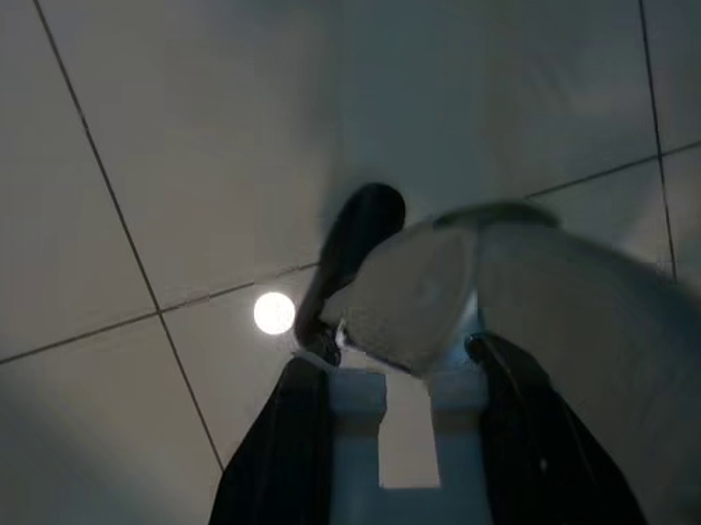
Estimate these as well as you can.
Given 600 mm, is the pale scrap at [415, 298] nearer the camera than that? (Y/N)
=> Y
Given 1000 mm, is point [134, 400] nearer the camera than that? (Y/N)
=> Y
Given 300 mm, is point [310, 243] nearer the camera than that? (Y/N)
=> N
